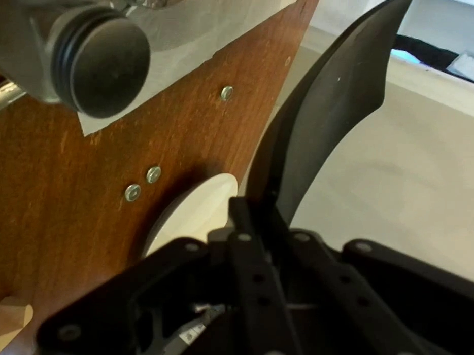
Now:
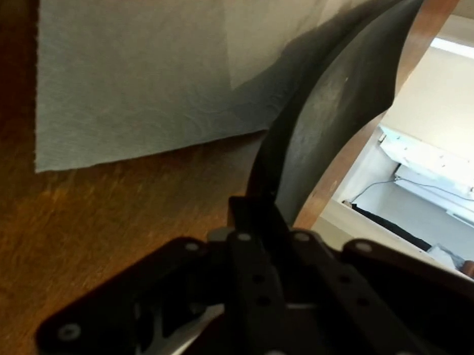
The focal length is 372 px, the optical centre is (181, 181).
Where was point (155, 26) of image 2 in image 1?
hidden
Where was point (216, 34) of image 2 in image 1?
[152, 35]
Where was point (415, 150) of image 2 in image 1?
out of view
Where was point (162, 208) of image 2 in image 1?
[152, 129]
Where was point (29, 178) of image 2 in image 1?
[82, 140]
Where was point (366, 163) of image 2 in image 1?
out of view
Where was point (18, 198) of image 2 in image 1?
[80, 150]
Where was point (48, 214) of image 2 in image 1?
[95, 152]
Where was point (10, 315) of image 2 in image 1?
[91, 199]
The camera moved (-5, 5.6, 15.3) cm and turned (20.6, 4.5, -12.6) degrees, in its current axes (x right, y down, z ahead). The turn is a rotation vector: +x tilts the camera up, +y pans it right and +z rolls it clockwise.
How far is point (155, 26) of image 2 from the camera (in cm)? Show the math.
Match in image 1: hidden, so can't triangulate
Estimated depth ~ 14.6 cm
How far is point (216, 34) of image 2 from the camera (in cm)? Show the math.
Match in image 1: (152, 35)
Lens distortion: small
With the camera's turn undone = (152, 35) rotated by (-20.6, -4.5, 12.6) degrees = (142, 169)
Shift in y = 169 - 34 = 135 px
Pixels from centre = 169 - 181 = -12 px
Depth = (focal length * move down - pixels from centre * move ahead) / shift = (372 * 5.6 - (-12) * 15.3) / 135 = (2083.2 - (-183.6)) / 135 = 2266.8 / 135 = 16.8 cm
